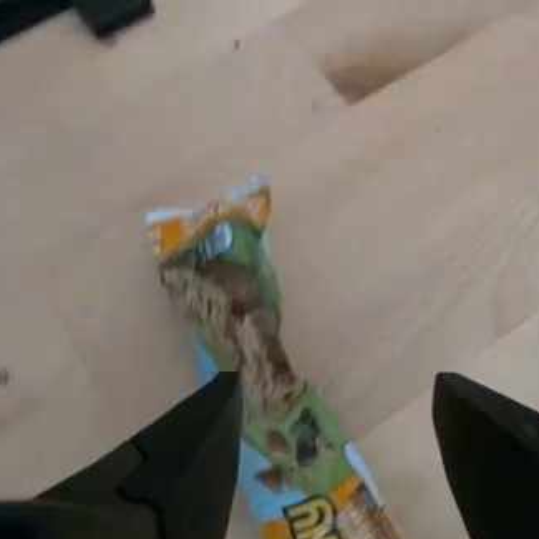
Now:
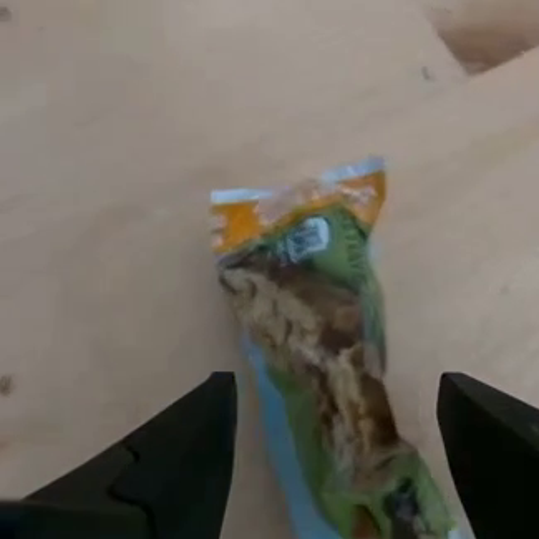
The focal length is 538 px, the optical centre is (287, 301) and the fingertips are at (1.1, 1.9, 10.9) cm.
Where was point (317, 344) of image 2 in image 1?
[229, 314]
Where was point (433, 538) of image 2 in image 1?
[331, 449]
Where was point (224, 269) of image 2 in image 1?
[163, 270]
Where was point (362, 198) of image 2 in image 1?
[255, 207]
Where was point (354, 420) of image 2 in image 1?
[258, 366]
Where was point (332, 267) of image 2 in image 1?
[235, 259]
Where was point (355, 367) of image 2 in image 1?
[256, 327]
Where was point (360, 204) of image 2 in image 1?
[254, 212]
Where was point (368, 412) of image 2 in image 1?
[268, 358]
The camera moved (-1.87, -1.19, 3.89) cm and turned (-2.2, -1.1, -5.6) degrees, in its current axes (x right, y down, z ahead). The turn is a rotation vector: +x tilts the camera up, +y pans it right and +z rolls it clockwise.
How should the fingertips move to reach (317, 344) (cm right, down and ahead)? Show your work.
In image 1: (229, 314)
Lens distortion: small
With the camera's turn undone = (229, 314) rotated by (2.2, 1.1, 5.6) degrees = (239, 288)
Shift in x = 239 - 317 = -78 px
Pixels from centre = 239 - 287 = -48 px
Depth = (focal length * move right - pixels from centre * move ahead) / shift = (538 * (-1.87) - (-48) * 3.89) / (-78) = (-1006.06 - (-186.72)) / (-78) = -819.34 / (-78) = 10.5 cm
Right of the camera = (x - centre x) * depth / focal length = (317 - 287) * 10.5 / 538 = 0.6 cm
Down from the camera = (y - centre y) * depth / focal length = (344 - 301) * 10.5 / 538 = 0.8 cm
From the fingertips = (right, down, depth) - fingertips = (0.6, 0.8, 10.5) - (1.1, 1.9, 10.9) = (-0.5, -1.1, -0.4) cm
Would the fingertips close on that exact spot? maybe
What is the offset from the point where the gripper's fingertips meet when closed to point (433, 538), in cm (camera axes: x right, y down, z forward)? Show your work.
In image 1: (331, 449)
Lens distortion: small
With the camera's turn undone = (331, 449) rotated by (2.2, 1.1, 5.6) degrees = (327, 431)
Shift in y = 431 - 538 = -107 px
Pixels from centre = 431 - 301 = 130 px
Depth = (focal length * move down - pixels from centre * move ahead) / shift = (538 * (-1.19) - 130 * 3.89) / (-107) = (-640.22 - 505.7) / (-107) = -1145.92 / (-107) = 10.7 cm
Right of the camera = (x - centre x) * depth / focal length = (433 - 287) * 10.7 / 538 = 2.9 cm
Down from the camera = (y - centre y) * depth / focal length = (538 - 301) * 10.7 / 538 = 4.7 cm
From the fingertips = (right, down, depth) - fingertips = (2.9, 4.7, 10.7) - (1.1, 1.9, 10.9) = (1.8, 2.8, -0.2) cm
Would the fingertips close on that exact spot? no
